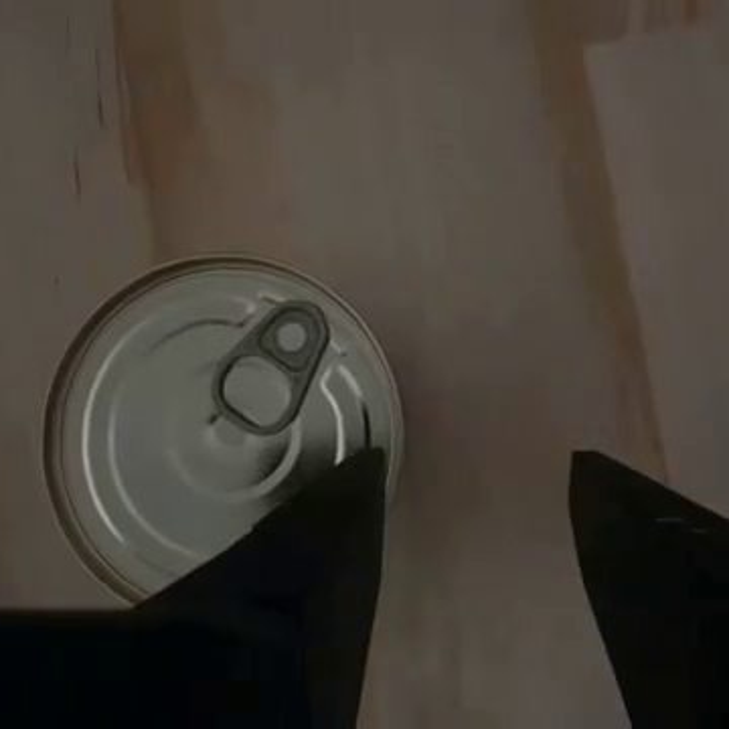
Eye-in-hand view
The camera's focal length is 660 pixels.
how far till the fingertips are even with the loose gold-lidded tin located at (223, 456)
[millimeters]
Looks like 45 millimeters.

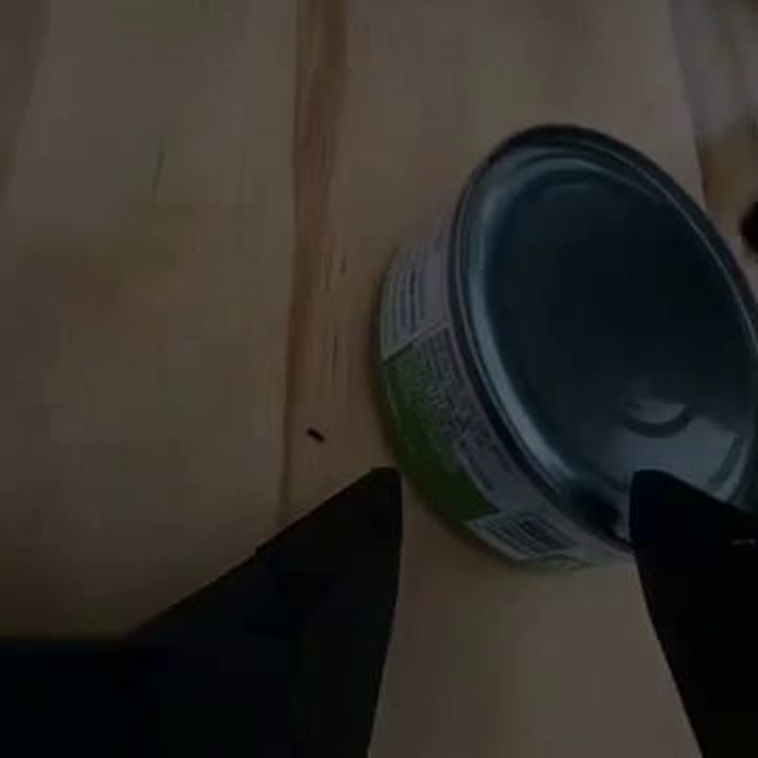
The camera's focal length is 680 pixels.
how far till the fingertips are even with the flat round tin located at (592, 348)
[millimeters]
Looks like 18 millimeters.

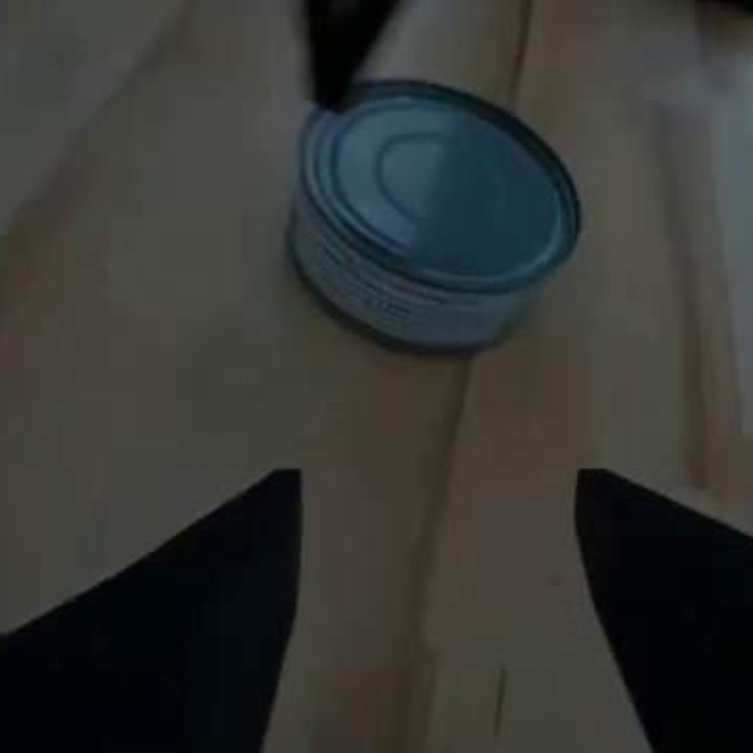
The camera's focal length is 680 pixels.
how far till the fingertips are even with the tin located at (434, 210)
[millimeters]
Looks like 100 millimeters.

